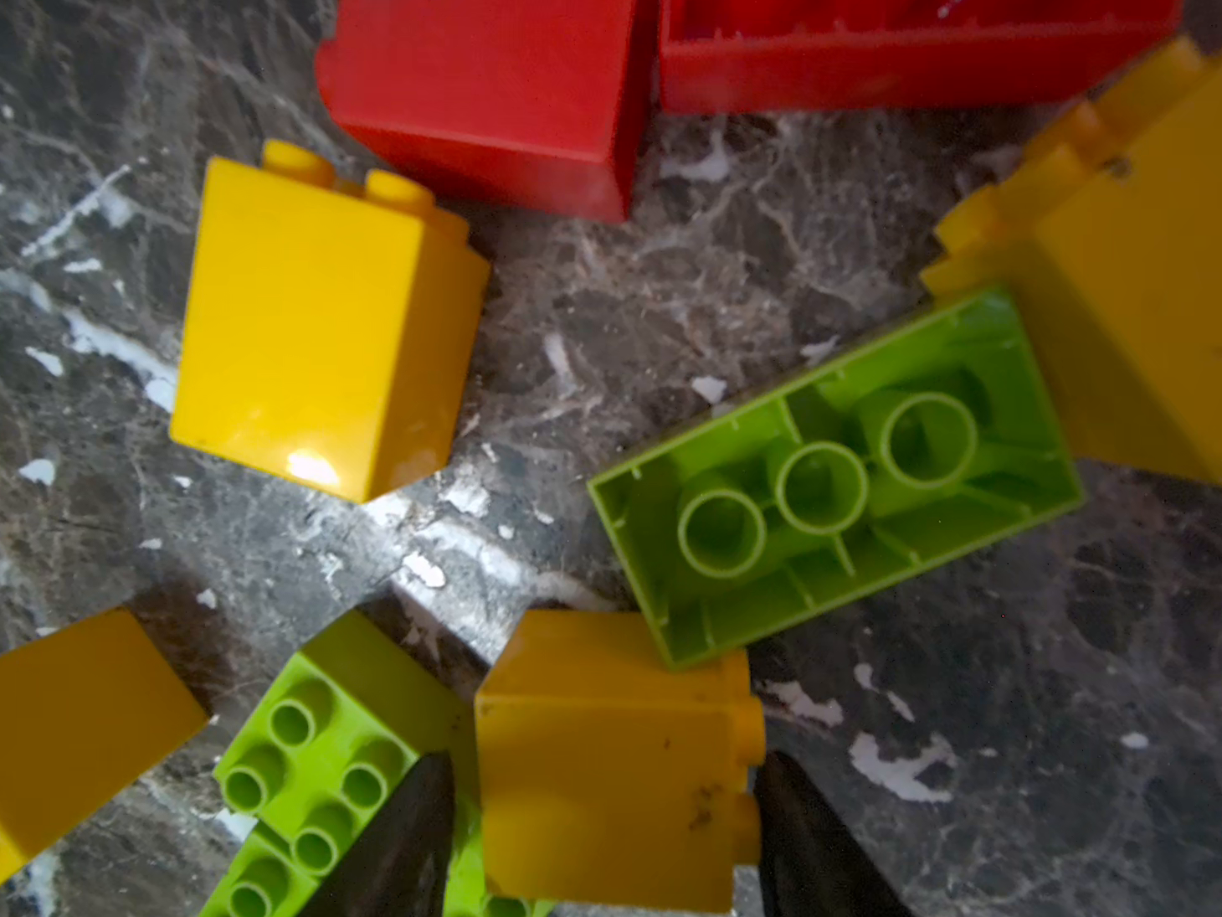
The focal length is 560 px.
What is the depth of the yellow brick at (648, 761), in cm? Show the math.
Real size ≈ 4.1 cm
Opposite edges: (478, 749), (751, 769)
Size in pixels = sqrt((751 - 478)^2 + (769 - 749)^2) = 274 px
Distance from the camera = focal length * real size / size in pixels = 560 * 4.1 / 274 = 8.4 cm
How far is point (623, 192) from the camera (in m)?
0.09
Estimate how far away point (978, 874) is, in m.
0.11
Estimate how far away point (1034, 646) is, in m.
0.10
